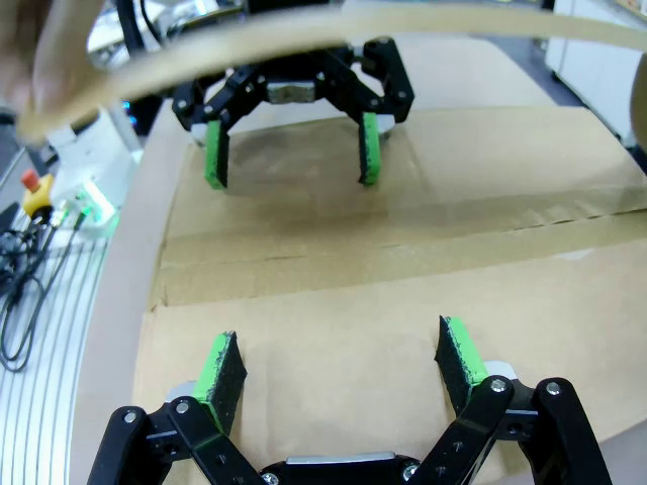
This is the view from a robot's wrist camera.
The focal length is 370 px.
> Give the depth of the surface at (572, 172) relative to the camera. In millimeters, please. Roughly is fine. Answer in a sentence.
The camera is separated from the surface at (572, 172) by 212 mm.
> Which is more close to camera, the surface at (66, 176) or the surface at (133, 231)? Answer in a sentence.
Measured from the camera, the closer of the surface at (66, 176) and the surface at (133, 231) is the surface at (133, 231).
> How far is the surface at (242, 243) from where the picture was taken, in millimeters? Roughly is fine. Tell me briefly.
The depth of the surface at (242, 243) is 202 mm.
> Assess if the surface at (57, 444) is at a larger distance from the camera than the surface at (615, 75). Reply YES or NO.
NO.
